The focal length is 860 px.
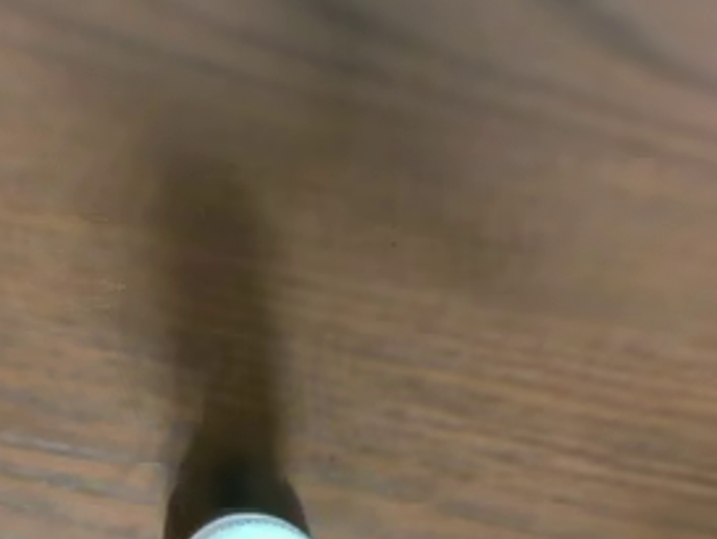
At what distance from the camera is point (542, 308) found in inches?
11.14

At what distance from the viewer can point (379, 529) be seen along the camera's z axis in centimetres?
25.5

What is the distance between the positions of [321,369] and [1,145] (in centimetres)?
12.3

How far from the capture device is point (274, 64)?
28.4 cm

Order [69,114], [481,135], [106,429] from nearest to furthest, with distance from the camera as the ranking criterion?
[106,429]
[69,114]
[481,135]

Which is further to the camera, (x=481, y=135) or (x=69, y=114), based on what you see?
(x=481, y=135)

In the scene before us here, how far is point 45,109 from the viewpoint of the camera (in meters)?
0.264

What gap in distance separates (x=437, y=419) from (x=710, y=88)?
0.149 meters

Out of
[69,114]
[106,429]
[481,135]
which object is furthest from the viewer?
[481,135]

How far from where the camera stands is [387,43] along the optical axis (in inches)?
11.58

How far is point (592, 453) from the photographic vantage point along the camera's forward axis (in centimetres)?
27.5

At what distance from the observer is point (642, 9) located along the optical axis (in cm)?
31.7

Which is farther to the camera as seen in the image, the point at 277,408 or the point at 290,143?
the point at 290,143

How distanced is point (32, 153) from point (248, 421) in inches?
4.26

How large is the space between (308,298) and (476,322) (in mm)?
53

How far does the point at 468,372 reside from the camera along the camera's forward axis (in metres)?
0.273

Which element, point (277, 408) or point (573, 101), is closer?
point (277, 408)

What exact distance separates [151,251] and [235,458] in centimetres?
6.9

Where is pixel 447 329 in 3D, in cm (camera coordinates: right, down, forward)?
(2.6, 1.9, 27.5)

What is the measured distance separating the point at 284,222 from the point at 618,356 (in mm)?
113

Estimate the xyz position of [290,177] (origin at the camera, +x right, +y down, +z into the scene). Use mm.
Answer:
(-23, -29, 276)

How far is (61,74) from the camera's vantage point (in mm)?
268

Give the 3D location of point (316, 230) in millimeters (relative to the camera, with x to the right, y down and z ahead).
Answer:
(-14, -12, 273)
